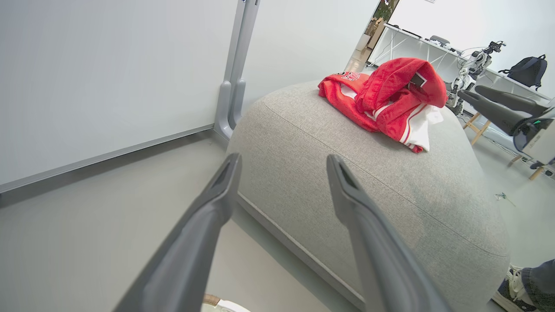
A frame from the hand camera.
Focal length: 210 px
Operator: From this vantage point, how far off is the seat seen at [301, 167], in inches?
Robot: 15.2 inches.
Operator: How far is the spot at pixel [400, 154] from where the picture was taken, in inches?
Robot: 15.1 inches.
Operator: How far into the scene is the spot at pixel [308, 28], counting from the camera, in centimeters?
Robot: 85.6 centimeters.
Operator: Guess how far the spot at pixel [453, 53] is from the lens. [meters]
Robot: 3.033 meters.
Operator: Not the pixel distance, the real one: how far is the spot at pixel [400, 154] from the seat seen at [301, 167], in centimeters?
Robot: 18.3 centimeters.
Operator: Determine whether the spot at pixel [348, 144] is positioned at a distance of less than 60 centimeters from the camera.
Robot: Yes.
